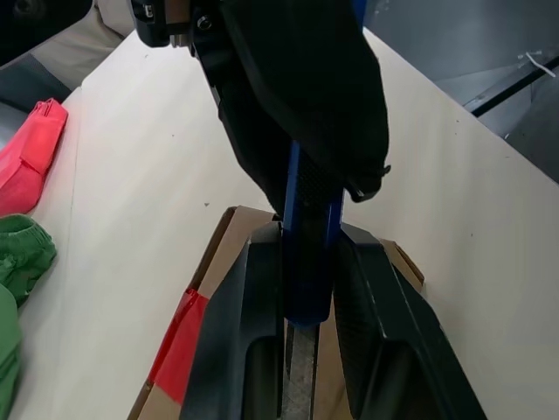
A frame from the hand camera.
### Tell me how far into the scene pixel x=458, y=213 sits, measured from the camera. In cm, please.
18 cm

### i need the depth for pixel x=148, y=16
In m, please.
0.12 m

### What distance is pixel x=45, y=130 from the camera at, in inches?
21 in

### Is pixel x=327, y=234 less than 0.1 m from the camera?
yes

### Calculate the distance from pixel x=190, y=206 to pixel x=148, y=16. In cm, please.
20 cm

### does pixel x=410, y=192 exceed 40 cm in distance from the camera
no

